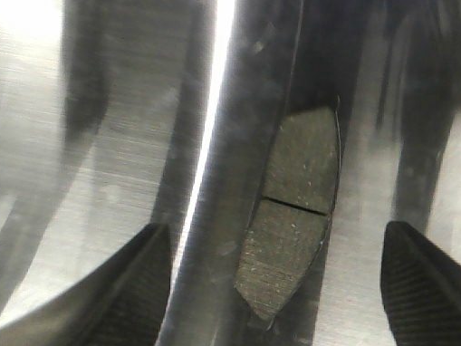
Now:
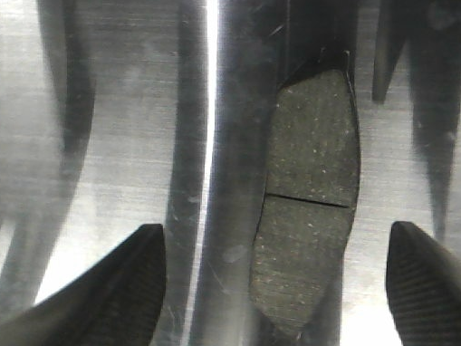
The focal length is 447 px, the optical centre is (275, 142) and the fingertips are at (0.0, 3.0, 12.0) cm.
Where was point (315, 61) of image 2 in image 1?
[313, 100]
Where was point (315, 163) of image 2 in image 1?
[303, 176]
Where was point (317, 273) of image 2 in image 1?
[293, 267]
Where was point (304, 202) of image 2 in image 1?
[290, 207]
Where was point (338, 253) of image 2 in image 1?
[312, 251]
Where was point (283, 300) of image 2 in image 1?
[262, 287]
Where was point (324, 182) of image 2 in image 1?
[308, 192]
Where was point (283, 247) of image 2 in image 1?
[268, 242]
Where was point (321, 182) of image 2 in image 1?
[306, 191]
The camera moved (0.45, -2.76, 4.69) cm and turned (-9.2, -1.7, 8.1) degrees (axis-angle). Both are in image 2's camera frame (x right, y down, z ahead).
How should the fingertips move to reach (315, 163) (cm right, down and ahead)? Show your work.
Match in image 1: (303, 176)
Lens distortion: small
With the camera's turn undone = (303, 176) rotated by (9.2, 1.7, -8.1) degrees = (316, 99)
Shift in y = 99 - 163 = -64 px
Pixels from centre = 99 - 142 = -43 px
Depth = (focal length * move down - pixels from centre * move ahead) / shift = (447 * (-2.76) - (-43) * 4.69) / (-64) = (-1233.72 - (-201.67)) / (-64) = -1032.05 / (-64) = 16.1 cm
Right of the camera = (x - centre x) * depth / focal length = (315 - 275) * 16.1 / 447 = 1.4 cm
Down from the camera = (y - centre y) * depth / focal length = (163 - 142) * 16.1 / 447 = 0.8 cm
Offset = (right, down, depth) - fingertips = (1.4, 0.8, 16.1) - (0.0, 3.0, 12.0) = (1.4, -2.2, 4.1) cm
If I closed now, would that point be between the fingertips? no
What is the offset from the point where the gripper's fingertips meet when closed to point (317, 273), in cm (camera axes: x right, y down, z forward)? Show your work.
Match in image 1: (293, 267)
Lens distortion: small
With the camera's turn undone = (293, 267) rotated by (9.2, 1.7, -8.1) degrees = (318, 188)
Shift in y = 188 - 273 = -85 px
Pixels from centre = 188 - 142 = 46 px
Depth = (focal length * move down - pixels from centre * move ahead) / shift = (447 * (-2.76) - 46 * 4.69) / (-85) = (-1233.72 - 215.74) / (-85) = -1449.46 / (-85) = 17.1 cm
Right of the camera = (x - centre x) * depth / focal length = (317 - 275) * 17.1 / 447 = 1.6 cm
Down from the camera = (y - centre y) * depth / focal length = (273 - 142) * 17.1 / 447 = 5.0 cm
Offset = (right, down, depth) - fingertips = (1.6, 5.0, 17.1) - (0.0, 3.0, 12.0) = (1.6, 2.0, 5.1) cm
If I closed now, would that point be between the fingertips? no
